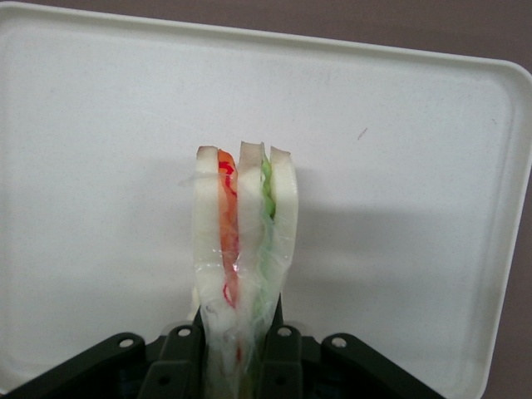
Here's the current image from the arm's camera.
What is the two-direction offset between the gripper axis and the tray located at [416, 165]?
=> Right 11.7 cm, up 6.8 cm.
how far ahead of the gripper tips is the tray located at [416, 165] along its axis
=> 7.5 cm.
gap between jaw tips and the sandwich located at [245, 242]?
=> 5.0 cm.
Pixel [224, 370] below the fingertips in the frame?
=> Yes.
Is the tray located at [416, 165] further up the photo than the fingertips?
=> Yes.
